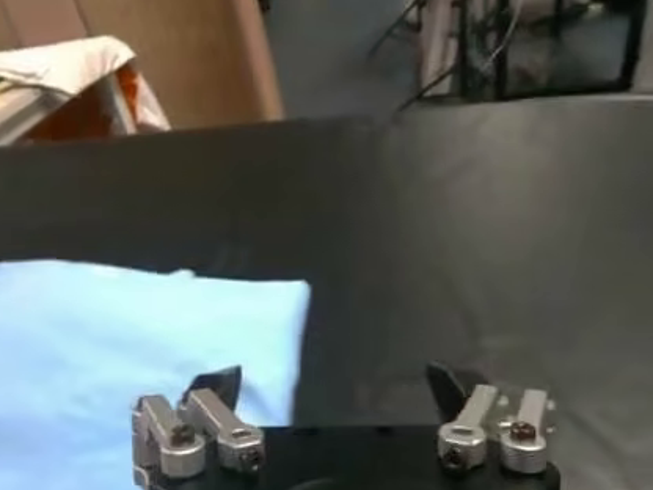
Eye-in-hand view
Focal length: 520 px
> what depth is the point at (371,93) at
Roughly 282.7 cm.
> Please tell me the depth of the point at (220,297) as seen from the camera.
About 34.6 cm.
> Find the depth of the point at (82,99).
Close to 122.6 cm.
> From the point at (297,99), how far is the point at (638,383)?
roughly 283.2 cm
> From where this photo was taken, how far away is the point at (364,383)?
Roughly 29.2 cm from the viewpoint.
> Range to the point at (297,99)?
Around 293.4 cm.
